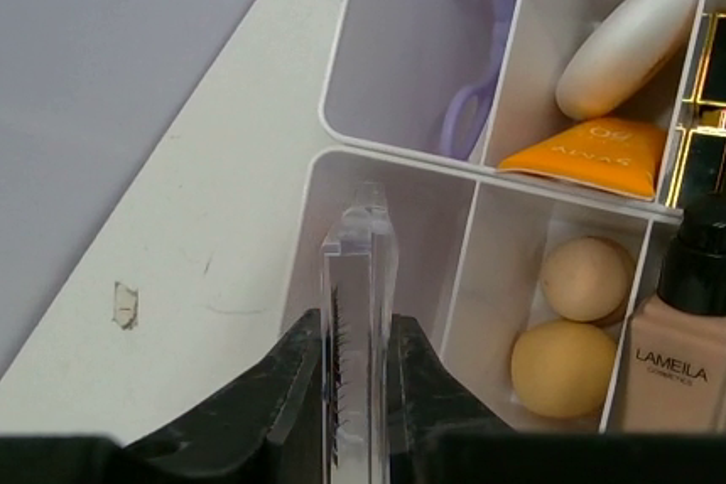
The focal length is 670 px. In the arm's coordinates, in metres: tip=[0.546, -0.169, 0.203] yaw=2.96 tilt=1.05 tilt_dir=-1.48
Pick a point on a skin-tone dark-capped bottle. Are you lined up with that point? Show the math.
Skin-tone dark-capped bottle: pixel (694, 334)
Spot straight below the gripper: (477, 329)
Offset right in the picture: about 0.067 m
Offset up in the picture: about -0.002 m
Picture right, in the arm's axes = (cos(yaw), sin(yaw)) = (cos(2.96), sin(2.96)) = (-0.984, 0.181)
Picture up, in the arm's axes = (-sin(yaw), cos(yaw)) = (-0.181, -0.984)
Move = offset right * picture right + offset up * picture up = 0.067 * (-0.984, 0.181) + (-0.002) * (-0.181, -0.984) = (-0.066, 0.014) m
Target = tip + move = (0.546, -0.169) + (-0.066, 0.014) = (0.480, -0.155) m
Length of the move = sqrt((-0.066)^2 + 0.014^2) = 0.067 m
Lined up (within 0.02 m)? 0.067 >= 0.02, so no
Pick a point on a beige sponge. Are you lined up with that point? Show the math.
Beige sponge: pixel (586, 279)
Spot straight below the gripper: (477, 329)
Offset right in the picture: about 0.030 m
Offset up in the picture: about 0.019 m
Picture right, in the arm's axes = (cos(yaw), sin(yaw)) = (cos(2.96), sin(2.96)) = (-0.984, 0.181)
Picture up, in the arm's axes = (-sin(yaw), cos(yaw)) = (-0.181, -0.984)
Move = offset right * picture right + offset up * picture up = 0.030 * (-0.984, 0.181) + 0.019 * (-0.181, -0.984) = (-0.033, -0.013) m
Target = tip + move = (0.546, -0.169) + (-0.033, -0.013) = (0.513, -0.182) m
Length of the move = sqrt((-0.033)^2 + (-0.013)^2) = 0.035 m
Lined up (within 0.02 m)? 0.035 >= 0.02, so no
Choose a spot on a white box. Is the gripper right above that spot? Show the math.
White box: pixel (416, 157)
Spot straight below the gripper: (477, 329)
Offset right in the picture: about -0.008 m
Offset up in the picture: about 0.051 m
Picture right, in the arm's axes = (cos(yaw), sin(yaw)) = (cos(2.96), sin(2.96)) = (-0.984, 0.181)
Picture up, in the arm's axes = (-sin(yaw), cos(yaw)) = (-0.181, -0.984)
Move = offset right * picture right + offset up * picture up = -0.008 * (-0.984, 0.181) + 0.051 * (-0.181, -0.984) = (-0.001, -0.052) m
Target = tip + move = (0.546, -0.169) + (-0.001, -0.052) = (0.545, -0.221) m
Length of the move = sqrt((-0.001)^2 + (-0.052)^2) = 0.052 m
Lined up (within 0.02 m)? 0.052 >= 0.02, so no
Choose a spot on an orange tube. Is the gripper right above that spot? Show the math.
Orange tube: pixel (588, 154)
Spot straight below the gripper: (477, 329)
Offset right in the picture: about 0.039 m
Offset up in the picture: about 0.053 m
Picture right, in the arm's axes = (cos(yaw), sin(yaw)) = (cos(2.96), sin(2.96)) = (-0.984, 0.181)
Picture up, in the arm's axes = (-sin(yaw), cos(yaw)) = (-0.181, -0.984)
Move = offset right * picture right + offset up * picture up = 0.039 * (-0.984, 0.181) + 0.053 * (-0.181, -0.984) = (-0.048, -0.045) m
Target = tip + move = (0.546, -0.169) + (-0.048, -0.045) = (0.498, -0.214) m
Length of the move = sqrt((-0.048)^2 + (-0.045)^2) = 0.066 m
Lined up (within 0.02 m)? 0.066 >= 0.02, so no
